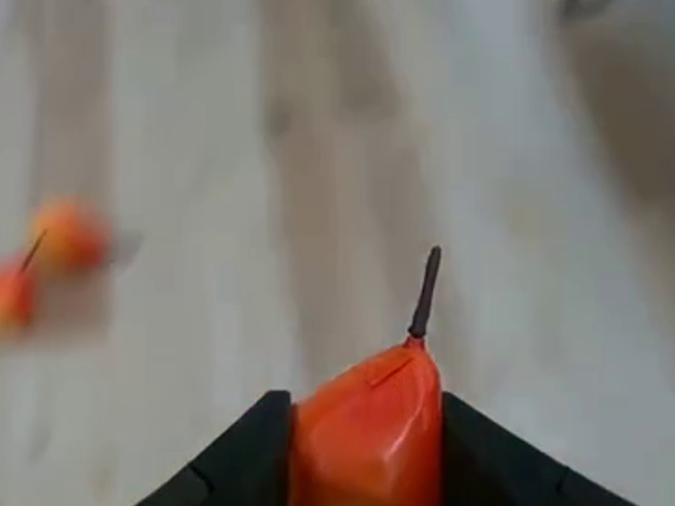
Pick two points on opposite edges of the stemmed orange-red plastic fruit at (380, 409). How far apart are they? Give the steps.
Actual size ≈ 2.3 cm
Edges: (293, 408), (440, 411)
Size in the image = √((440 - 293)² + (411 - 408)²) = 147 px
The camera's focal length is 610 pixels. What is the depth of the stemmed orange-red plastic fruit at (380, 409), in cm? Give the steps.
Distance = focal length · actual size / size in the image = 610 · 2.3 / 147 = 9.5 cm
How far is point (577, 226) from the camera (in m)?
0.310
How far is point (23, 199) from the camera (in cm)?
32.5
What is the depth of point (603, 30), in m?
0.363
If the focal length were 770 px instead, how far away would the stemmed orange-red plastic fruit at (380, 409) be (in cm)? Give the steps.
Distance = focal length · actual size / size in the image = 770 · 2.3 / 147 = 12.0 cm
